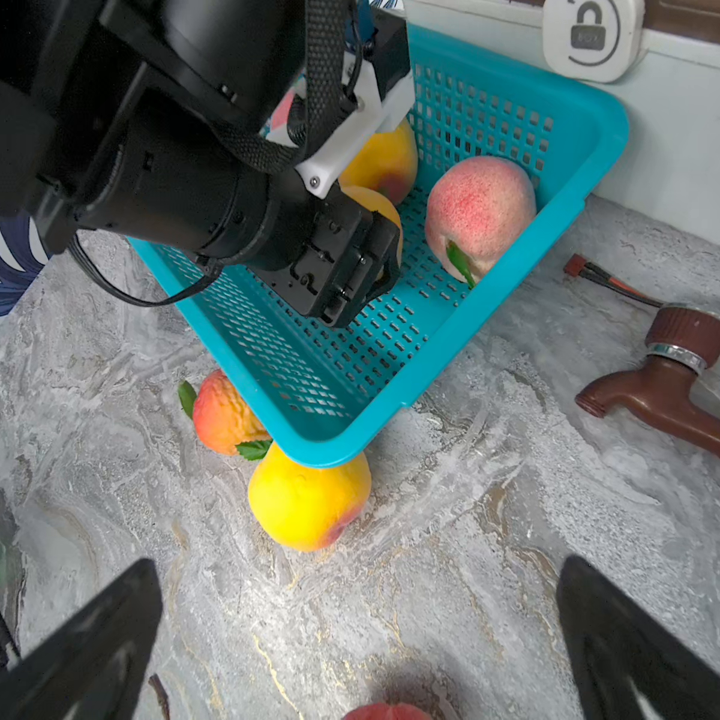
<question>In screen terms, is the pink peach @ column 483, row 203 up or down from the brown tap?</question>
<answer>up</answer>
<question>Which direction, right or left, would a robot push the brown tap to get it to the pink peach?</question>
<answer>left</answer>
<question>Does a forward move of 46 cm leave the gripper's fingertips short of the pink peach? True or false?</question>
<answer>false</answer>
